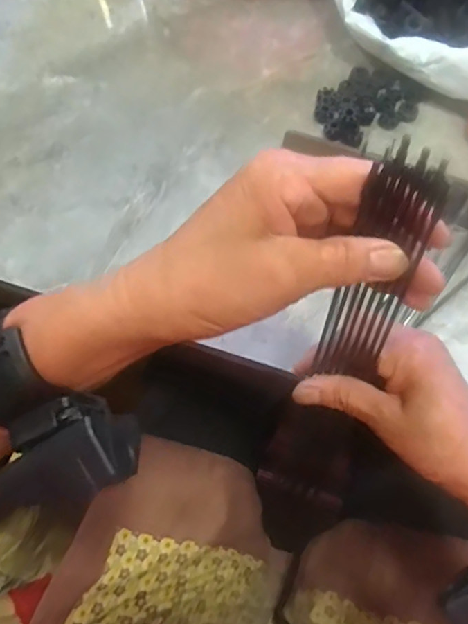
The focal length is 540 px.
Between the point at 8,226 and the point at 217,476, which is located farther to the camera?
the point at 217,476

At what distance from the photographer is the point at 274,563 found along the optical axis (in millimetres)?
660

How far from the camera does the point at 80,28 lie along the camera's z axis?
567mm

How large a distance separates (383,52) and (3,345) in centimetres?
41.0

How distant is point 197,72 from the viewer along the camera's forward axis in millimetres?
534

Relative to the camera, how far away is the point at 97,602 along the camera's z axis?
486mm

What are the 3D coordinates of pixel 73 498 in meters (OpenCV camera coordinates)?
(-0.182, 0.214, 0.686)

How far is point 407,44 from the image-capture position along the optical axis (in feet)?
1.524

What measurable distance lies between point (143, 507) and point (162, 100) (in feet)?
1.243

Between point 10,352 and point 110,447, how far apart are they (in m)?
0.061

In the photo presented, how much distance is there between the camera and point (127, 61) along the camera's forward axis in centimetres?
54.1

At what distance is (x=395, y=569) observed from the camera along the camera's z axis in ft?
1.524

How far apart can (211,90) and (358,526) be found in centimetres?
43.0

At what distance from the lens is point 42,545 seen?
2.230 ft

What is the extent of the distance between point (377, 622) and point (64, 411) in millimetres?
345

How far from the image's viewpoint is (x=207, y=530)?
51.5 centimetres

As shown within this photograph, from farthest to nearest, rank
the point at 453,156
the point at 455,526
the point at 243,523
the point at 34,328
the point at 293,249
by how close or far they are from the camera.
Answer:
1. the point at 243,523
2. the point at 453,156
3. the point at 455,526
4. the point at 34,328
5. the point at 293,249

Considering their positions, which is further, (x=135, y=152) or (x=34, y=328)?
(x=135, y=152)

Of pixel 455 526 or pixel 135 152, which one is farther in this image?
pixel 135 152

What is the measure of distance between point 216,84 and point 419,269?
360 millimetres

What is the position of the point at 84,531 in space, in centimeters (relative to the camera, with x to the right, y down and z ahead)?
(-13.1, 19.6, 53.3)

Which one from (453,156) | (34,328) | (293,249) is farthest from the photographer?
(453,156)

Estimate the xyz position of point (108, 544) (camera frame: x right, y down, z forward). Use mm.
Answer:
(-107, 202, 519)
